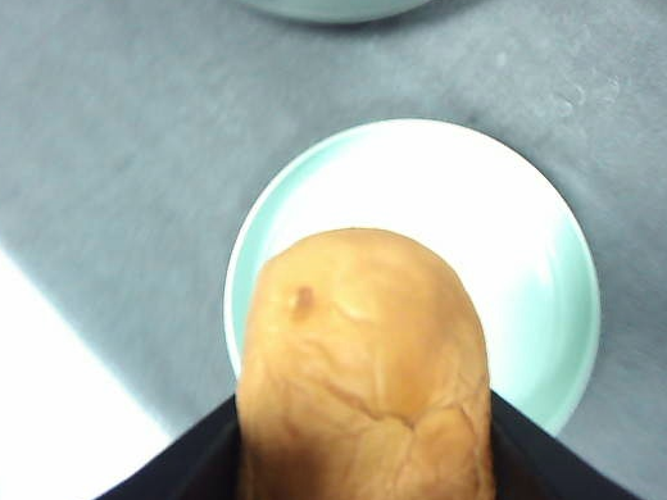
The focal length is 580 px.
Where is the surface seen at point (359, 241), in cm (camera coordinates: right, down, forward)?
(0.5, -0.2, 11.3)

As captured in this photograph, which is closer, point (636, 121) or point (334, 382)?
point (334, 382)

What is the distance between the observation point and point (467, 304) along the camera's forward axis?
111mm

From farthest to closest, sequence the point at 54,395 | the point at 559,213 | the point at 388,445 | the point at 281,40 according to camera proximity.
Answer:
the point at 281,40 → the point at 54,395 → the point at 559,213 → the point at 388,445

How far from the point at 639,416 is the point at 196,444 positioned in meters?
0.300

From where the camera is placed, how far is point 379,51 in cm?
35.5

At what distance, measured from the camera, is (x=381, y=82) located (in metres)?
0.352

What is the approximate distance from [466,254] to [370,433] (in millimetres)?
246

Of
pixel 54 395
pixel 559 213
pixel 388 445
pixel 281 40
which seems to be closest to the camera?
pixel 388 445

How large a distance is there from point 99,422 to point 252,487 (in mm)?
265

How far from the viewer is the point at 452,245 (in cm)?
32.9

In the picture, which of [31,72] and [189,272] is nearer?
[189,272]

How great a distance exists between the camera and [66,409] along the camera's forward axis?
332 millimetres

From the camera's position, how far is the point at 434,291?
0.346ft

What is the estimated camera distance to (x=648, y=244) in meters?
0.331

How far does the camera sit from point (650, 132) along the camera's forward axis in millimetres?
340

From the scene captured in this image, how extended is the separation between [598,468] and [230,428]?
28.4cm

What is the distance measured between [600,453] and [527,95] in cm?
21.2

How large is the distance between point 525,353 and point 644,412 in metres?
0.076

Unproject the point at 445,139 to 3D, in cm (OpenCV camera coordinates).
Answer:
(6.2, -6.2, 32.2)

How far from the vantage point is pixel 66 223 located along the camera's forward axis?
34.9 centimetres

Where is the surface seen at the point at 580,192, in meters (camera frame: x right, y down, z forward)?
(0.145, -0.034, 0.337)

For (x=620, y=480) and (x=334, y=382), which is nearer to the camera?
(x=334, y=382)
